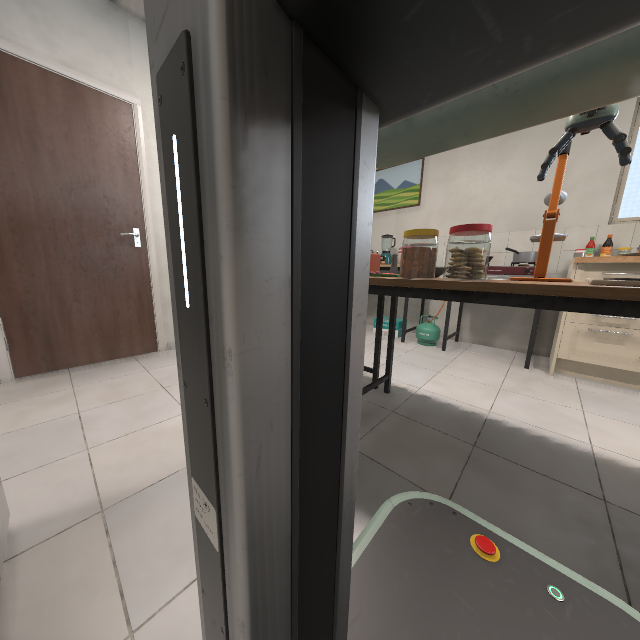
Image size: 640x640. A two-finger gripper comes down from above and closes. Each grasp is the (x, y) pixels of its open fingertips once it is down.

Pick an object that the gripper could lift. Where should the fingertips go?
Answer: [[467, 535], [503, 557]]

